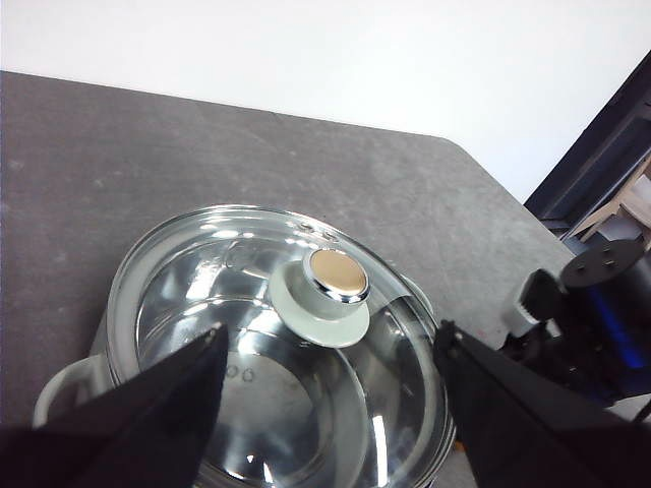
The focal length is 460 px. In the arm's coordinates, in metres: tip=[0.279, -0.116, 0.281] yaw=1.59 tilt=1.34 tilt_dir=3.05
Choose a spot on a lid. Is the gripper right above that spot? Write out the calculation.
Lid: at (333, 395)
Where the gripper would land: below the picture
Error right in the picture ~ 0.092 m
Error up in the picture ~ 0.152 m
Picture right, in the arm's axes = (cos(yaw), sin(yaw)) = (cos(1.59), sin(1.59)) = (-0.019, 1.000)
Picture up, in the arm's axes = (-sin(yaw), cos(yaw)) = (-1.000, -0.019)
Move = error right * picture right + error up * picture up = 0.092 * (-0.019, 1.000) + 0.152 * (-1.000, -0.019) = (-0.154, 0.089) m
Goal = tip + move = (0.279, -0.116) + (-0.154, 0.089) = (0.125, -0.027) m
Distance to move = sqrt((-0.154)**2 + 0.089**2) = 0.178 m
Lined up (within 0.02 m)? 0.178 >= 0.02, so no
